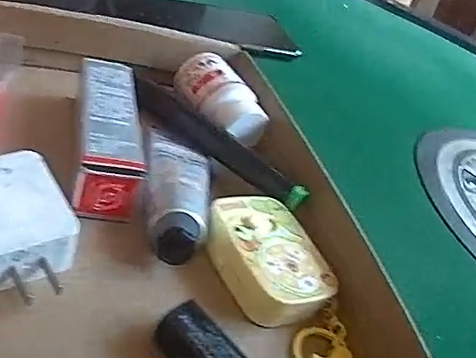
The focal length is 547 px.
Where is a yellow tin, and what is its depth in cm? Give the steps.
Pixel: (273, 261)
Edge pixels: (224, 198), (306, 320)
Size in the image = sqrt((306 - 224)^2 + (320 - 198)^2) = 147 px
Physical size ≈ 6.7 cm
Distance from the camera = focal length * physical size / size in the image = 547 * 6.7 / 147 = 24.9 cm
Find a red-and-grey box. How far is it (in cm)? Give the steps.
Pixel: (109, 137)
Edge pixels: (78, 138), (143, 143)
Size in the image = sqrt((143 - 78)^2 + (143 - 138)^2) = 65 px
Physical size ≈ 3.0 cm
Distance from the camera = focal length * physical size / size in the image = 547 * 3.0 / 65 = 25.2 cm
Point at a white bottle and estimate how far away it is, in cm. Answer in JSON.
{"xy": [220, 92], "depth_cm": 30.4}
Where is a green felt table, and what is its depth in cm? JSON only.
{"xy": [474, 118], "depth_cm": 52.3}
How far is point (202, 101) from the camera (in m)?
0.308
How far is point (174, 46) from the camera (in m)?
0.328
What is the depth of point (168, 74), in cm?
33.7
